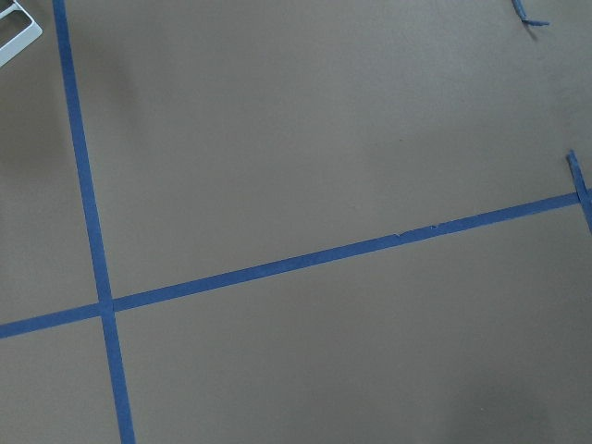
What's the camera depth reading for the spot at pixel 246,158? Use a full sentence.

The z-distance from the camera to the spot at pixel 246,158 is 14.0 inches.

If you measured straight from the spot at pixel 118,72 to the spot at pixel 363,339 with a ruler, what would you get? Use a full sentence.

Going straight from the spot at pixel 118,72 to the spot at pixel 363,339 covers 11.7 inches.

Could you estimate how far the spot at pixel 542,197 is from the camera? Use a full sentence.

Relative to the camera, the spot at pixel 542,197 sits at a depth of 14.3 inches.

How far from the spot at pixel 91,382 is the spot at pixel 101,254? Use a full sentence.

The distance from the spot at pixel 101,254 to the spot at pixel 91,382 is 3.8 inches.

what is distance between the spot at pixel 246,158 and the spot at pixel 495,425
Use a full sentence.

The vector from the spot at pixel 246,158 to the spot at pixel 495,425 has a length of 11.3 inches.

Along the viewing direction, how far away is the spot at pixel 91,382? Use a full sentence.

Measured from the camera, the spot at pixel 91,382 is 12.6 inches away.

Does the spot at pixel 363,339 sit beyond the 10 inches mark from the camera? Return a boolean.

true

